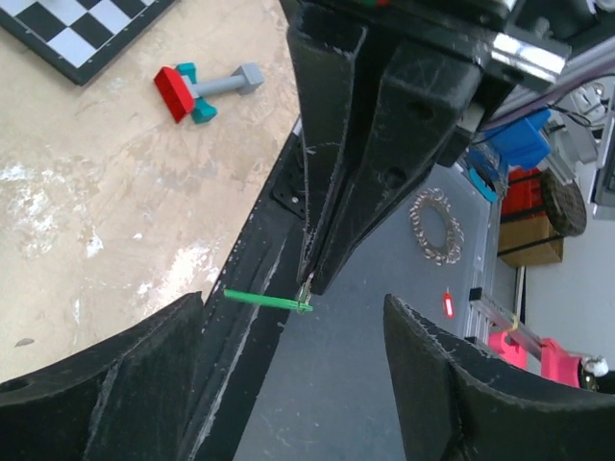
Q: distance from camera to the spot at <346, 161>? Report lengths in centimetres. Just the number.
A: 14.6
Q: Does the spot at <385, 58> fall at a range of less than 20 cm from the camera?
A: Yes
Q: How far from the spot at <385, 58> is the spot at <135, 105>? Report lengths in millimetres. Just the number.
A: 478
